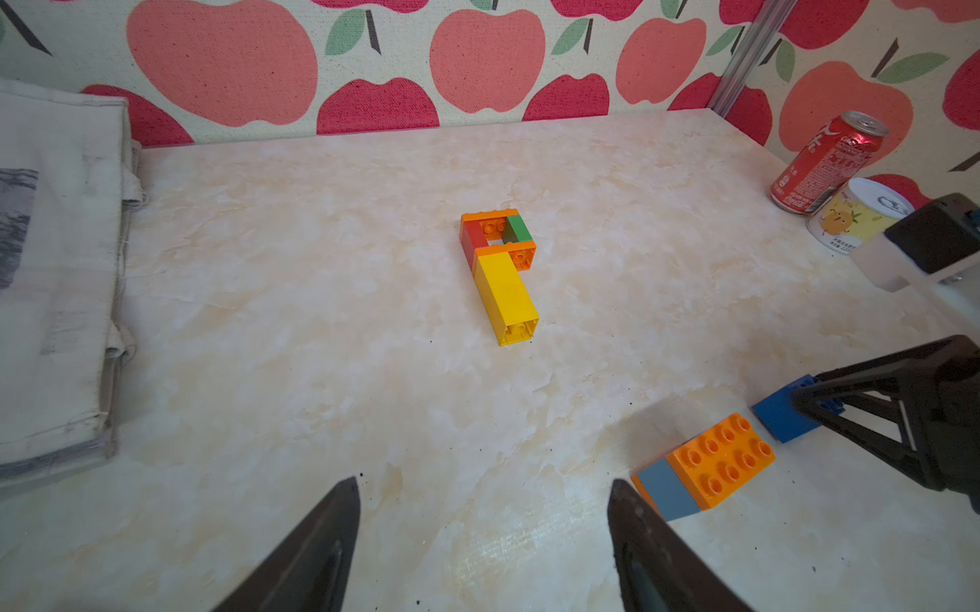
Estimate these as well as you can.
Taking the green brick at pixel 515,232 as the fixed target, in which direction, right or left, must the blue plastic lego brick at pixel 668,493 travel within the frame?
Left.
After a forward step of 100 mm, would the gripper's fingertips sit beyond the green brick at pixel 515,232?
No.
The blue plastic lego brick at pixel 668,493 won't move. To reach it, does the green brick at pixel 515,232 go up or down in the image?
Down.
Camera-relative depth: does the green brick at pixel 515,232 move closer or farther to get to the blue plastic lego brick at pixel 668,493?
Closer.
